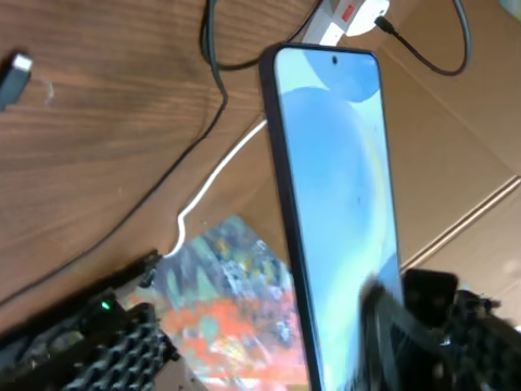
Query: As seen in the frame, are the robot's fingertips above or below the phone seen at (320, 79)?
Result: Below.
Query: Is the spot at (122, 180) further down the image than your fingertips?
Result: No.
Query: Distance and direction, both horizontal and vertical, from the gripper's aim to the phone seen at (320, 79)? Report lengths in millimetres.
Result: right by 11, up by 53
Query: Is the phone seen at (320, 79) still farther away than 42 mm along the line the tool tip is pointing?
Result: Yes.
